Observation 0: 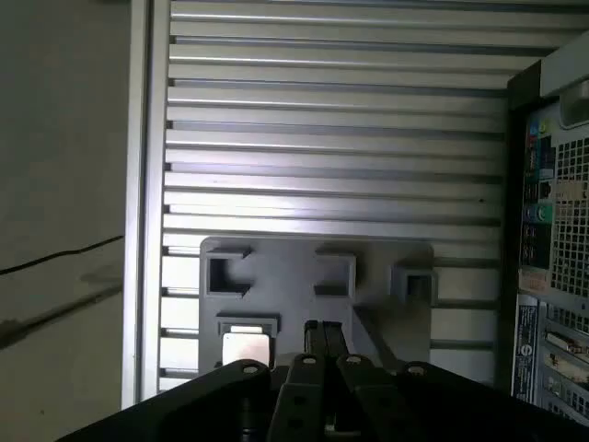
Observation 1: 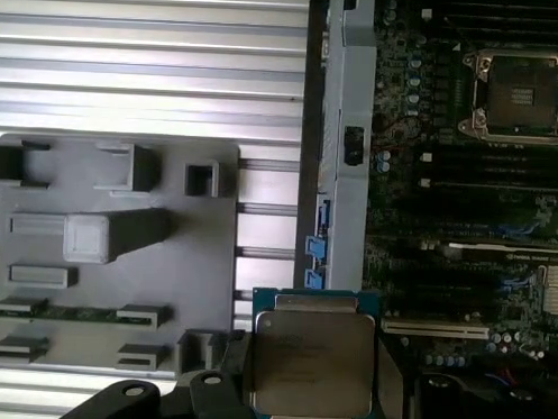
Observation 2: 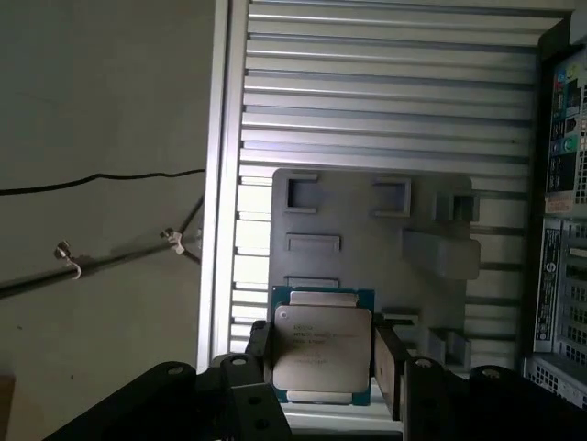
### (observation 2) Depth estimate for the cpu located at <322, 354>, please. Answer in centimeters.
I'd estimate 15.8 cm.

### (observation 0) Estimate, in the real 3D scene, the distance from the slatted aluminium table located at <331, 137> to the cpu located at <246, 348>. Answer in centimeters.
roughly 20.9 cm

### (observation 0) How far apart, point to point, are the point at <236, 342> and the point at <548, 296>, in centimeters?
roughly 26.1 cm

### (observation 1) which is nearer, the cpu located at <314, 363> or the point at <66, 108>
It's the cpu located at <314, 363>.

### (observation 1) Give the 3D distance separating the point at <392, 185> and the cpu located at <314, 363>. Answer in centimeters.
Best guess: 24.2 cm.

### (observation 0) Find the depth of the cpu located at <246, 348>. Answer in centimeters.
It's 32.7 cm away.

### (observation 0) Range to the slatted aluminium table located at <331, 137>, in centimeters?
That's 34.0 cm.

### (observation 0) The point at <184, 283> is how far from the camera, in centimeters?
Estimated at 34.9 cm.

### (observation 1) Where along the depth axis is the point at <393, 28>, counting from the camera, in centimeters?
It's about 36.9 cm away.

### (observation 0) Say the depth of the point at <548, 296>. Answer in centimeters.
Its depth is about 28.3 cm.

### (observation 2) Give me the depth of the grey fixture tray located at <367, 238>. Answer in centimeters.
Maybe 39.7 cm.

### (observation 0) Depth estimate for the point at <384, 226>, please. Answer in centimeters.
It's 34.2 cm away.

